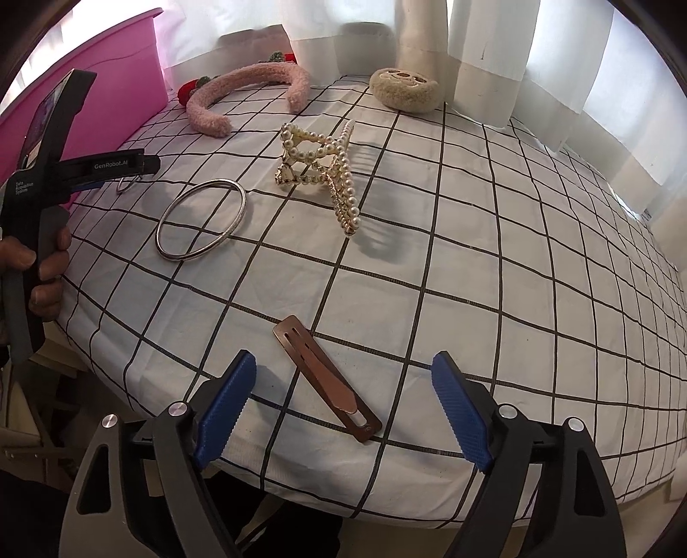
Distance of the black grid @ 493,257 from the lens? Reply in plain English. The camera is separated from the black grid @ 493,257 by 14.4 centimetres.
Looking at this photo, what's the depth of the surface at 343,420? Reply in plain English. The camera is separated from the surface at 343,420 by 10.4 centimetres.
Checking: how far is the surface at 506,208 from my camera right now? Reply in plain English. In camera coordinates, the surface at 506,208 has a depth of 16.5 centimetres.
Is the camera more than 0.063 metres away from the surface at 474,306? yes
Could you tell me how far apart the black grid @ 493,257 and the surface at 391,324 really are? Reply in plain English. The distance of the black grid @ 493,257 from the surface at 391,324 is about 8.1 centimetres.
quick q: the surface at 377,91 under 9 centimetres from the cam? no
